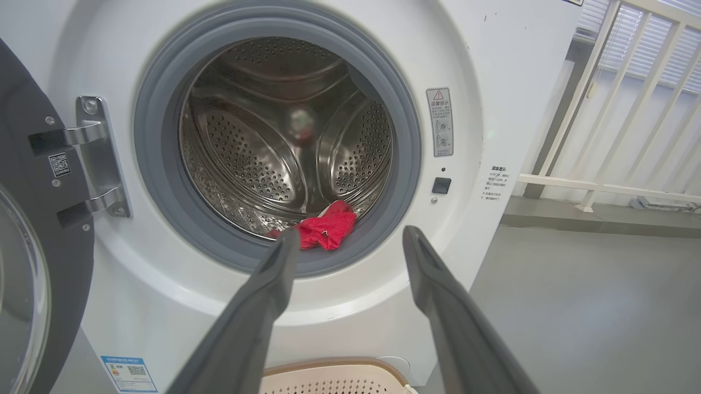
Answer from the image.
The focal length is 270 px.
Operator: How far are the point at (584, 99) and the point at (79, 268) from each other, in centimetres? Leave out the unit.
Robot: 179.3
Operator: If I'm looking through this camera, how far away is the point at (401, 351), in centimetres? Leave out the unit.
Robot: 45.9
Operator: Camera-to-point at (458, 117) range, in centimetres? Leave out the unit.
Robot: 30.9
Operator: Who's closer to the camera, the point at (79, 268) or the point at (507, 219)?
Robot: point at (79, 268)
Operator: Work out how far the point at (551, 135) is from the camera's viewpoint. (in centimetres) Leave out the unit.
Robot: 134.5
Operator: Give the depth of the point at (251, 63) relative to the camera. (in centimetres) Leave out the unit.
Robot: 53.0
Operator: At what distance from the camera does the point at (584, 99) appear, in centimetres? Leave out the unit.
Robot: 124.1
